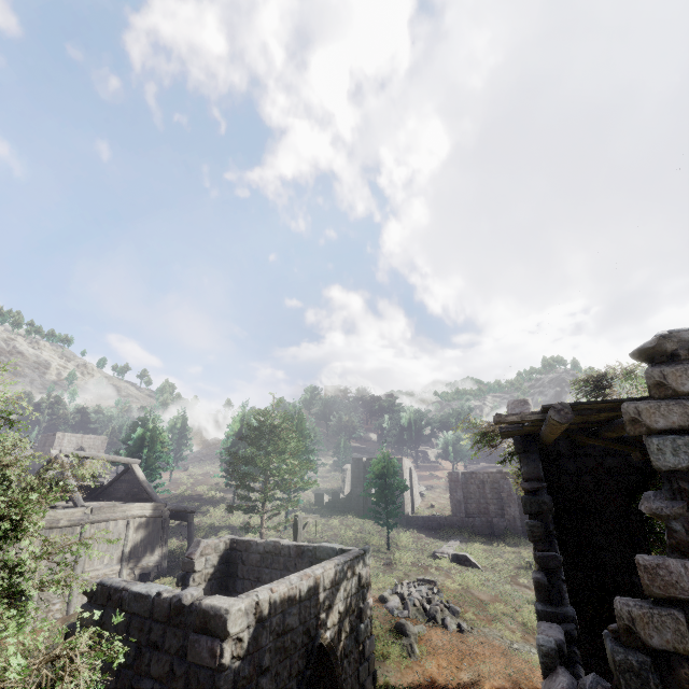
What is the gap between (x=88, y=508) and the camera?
1878 centimetres

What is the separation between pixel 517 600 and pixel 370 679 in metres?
15.9

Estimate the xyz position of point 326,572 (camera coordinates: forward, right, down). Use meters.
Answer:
(8.58, -0.44, 5.67)

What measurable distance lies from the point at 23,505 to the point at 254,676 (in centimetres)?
488

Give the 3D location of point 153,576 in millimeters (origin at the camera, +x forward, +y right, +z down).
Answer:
(20672, -11466, 13921)

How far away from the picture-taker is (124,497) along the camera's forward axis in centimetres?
2428

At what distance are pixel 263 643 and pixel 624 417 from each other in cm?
718

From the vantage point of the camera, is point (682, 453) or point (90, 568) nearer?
point (682, 453)

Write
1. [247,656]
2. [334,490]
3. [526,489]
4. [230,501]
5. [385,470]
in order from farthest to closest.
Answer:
[334,490]
[230,501]
[385,470]
[526,489]
[247,656]

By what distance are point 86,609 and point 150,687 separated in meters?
2.48

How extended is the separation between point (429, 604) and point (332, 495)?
1129 inches

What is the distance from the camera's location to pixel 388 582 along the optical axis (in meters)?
20.8

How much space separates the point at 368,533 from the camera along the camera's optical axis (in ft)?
103

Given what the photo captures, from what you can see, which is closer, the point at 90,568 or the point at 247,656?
the point at 247,656

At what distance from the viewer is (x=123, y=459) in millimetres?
24734

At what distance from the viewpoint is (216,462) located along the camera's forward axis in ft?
260

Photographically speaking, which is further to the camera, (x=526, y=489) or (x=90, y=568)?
(x=90, y=568)

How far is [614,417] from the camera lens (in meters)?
5.83

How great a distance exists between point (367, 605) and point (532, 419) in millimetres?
8093

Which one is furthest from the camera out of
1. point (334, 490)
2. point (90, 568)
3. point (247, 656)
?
point (334, 490)

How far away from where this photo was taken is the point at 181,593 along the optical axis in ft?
21.0

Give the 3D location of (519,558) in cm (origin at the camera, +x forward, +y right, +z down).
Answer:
(2773, 1408, 1720)

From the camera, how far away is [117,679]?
6.50m
